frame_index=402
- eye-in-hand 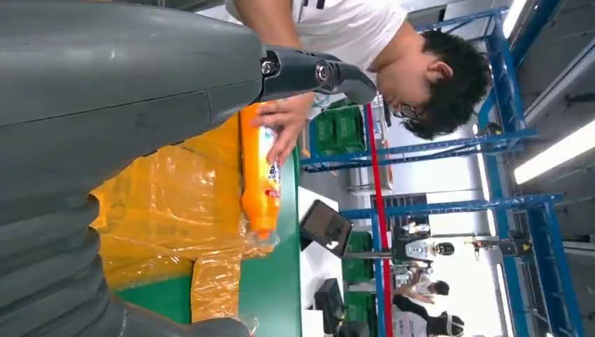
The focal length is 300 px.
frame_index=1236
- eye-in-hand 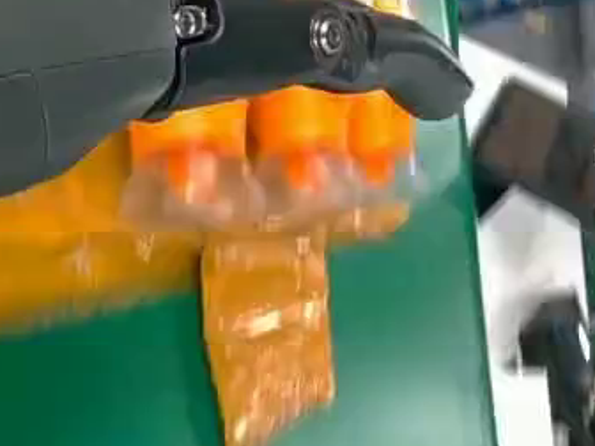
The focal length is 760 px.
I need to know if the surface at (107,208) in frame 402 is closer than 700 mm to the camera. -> Yes.
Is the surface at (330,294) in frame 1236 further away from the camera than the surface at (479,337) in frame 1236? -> No.
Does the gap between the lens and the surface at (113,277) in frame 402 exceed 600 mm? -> No.
